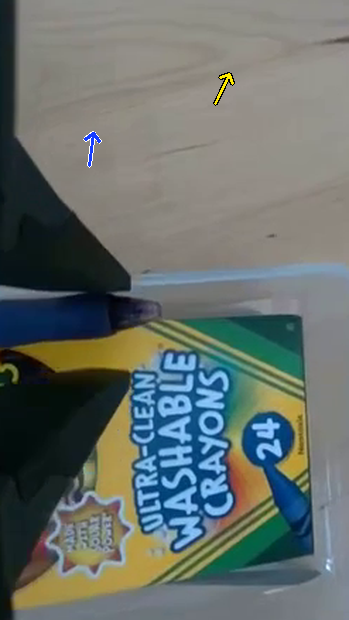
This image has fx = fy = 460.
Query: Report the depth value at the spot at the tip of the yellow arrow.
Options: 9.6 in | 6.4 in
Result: 6.4 in
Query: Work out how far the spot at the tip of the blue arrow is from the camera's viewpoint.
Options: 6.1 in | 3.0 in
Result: 6.1 in
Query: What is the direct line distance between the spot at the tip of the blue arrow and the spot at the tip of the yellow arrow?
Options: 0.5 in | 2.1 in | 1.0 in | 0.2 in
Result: 2.1 in
